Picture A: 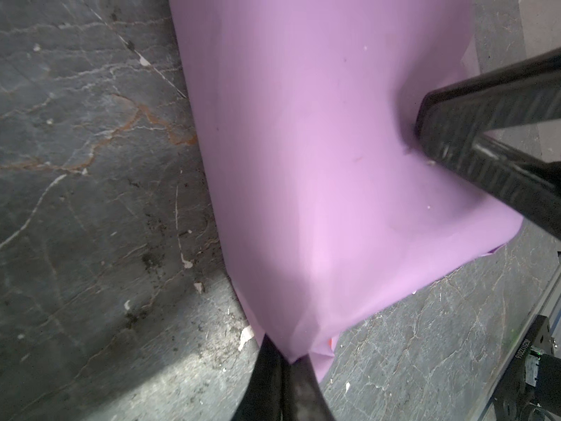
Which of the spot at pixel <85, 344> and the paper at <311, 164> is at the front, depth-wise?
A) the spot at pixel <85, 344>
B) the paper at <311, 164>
B
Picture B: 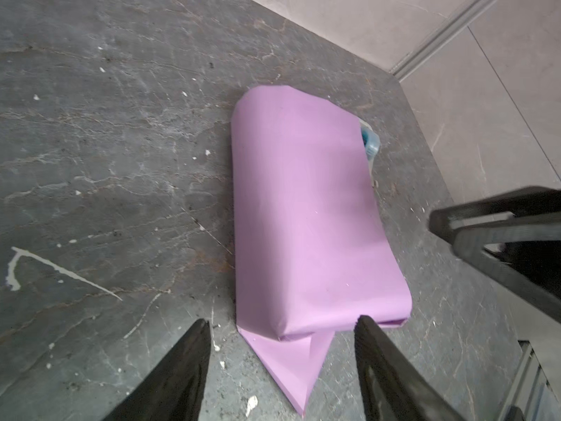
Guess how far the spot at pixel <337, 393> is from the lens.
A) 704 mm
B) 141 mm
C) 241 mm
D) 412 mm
C
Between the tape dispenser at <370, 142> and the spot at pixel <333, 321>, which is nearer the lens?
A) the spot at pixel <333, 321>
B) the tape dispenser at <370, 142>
A
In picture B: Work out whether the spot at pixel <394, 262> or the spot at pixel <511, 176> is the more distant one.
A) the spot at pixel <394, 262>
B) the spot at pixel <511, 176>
B
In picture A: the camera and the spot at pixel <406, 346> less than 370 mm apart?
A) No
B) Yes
B
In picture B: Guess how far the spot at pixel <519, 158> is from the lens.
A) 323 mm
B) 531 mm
B
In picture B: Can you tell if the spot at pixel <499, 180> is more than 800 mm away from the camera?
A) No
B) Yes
A
